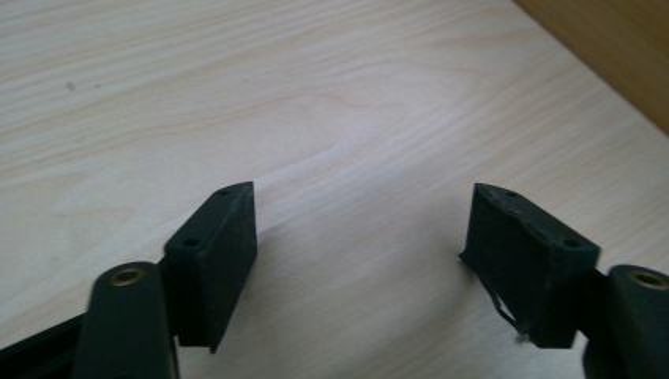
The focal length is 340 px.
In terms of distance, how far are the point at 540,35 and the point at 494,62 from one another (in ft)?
0.098

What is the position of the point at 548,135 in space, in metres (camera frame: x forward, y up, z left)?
(0.128, 0.021, -0.080)

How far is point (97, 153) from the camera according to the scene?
0.398 feet

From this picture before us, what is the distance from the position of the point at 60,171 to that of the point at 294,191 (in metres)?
0.082

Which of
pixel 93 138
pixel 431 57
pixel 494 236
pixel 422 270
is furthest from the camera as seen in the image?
pixel 431 57

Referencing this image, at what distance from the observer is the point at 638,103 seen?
0.431 feet

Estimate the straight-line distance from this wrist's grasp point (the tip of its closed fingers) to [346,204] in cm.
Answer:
0.6

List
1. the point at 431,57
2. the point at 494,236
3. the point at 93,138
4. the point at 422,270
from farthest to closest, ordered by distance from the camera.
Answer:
the point at 431,57
the point at 93,138
the point at 422,270
the point at 494,236

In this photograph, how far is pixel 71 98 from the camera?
13.3cm

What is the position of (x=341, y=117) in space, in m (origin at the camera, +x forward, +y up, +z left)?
(0.130, 0.027, -0.003)

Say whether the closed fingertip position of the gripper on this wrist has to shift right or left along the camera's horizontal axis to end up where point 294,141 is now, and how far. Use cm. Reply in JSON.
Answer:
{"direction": "left", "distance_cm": 2.4}

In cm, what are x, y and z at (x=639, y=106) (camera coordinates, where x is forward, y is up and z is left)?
(13.1, 3.2, -11.8)

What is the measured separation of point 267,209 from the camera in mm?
112

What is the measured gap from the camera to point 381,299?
10.0cm

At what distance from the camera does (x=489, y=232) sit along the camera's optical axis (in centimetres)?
8.1

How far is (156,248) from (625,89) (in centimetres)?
18.1

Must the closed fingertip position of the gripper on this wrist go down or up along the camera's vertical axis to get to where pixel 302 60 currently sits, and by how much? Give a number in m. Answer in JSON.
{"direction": "up", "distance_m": 0.062}

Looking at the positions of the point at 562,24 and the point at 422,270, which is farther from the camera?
the point at 562,24

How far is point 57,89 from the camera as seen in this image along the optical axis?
0.442ft

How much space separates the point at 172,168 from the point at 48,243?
0.141ft

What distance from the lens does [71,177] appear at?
11.7cm

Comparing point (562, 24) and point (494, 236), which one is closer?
point (494, 236)

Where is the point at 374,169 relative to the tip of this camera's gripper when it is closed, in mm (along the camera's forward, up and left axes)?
(6, 14, -4)

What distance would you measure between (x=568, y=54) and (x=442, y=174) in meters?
0.088

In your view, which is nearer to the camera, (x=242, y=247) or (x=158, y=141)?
(x=242, y=247)

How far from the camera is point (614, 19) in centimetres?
12.8

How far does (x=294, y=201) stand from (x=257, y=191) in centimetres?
1.3
